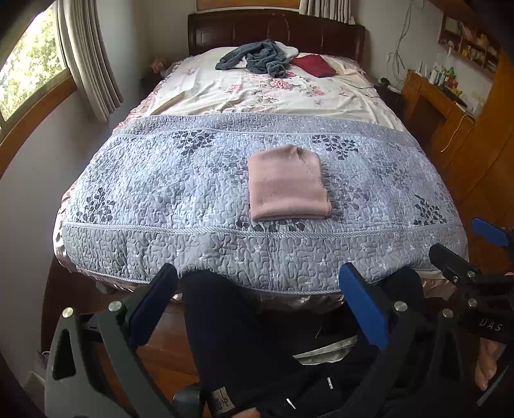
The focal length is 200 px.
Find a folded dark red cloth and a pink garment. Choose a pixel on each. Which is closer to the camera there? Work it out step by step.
Folded dark red cloth: at (313, 66), depth: about 122.9 cm
Pink garment: at (288, 185), depth: about 55.3 cm
Depths: 55.3 < 122.9
Answer: pink garment
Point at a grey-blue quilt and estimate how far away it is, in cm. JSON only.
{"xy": [161, 193], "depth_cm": 56.6}
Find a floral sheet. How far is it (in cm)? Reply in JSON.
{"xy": [257, 96], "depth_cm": 99.3}
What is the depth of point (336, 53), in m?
1.409
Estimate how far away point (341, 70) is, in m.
1.267
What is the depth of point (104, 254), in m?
0.463
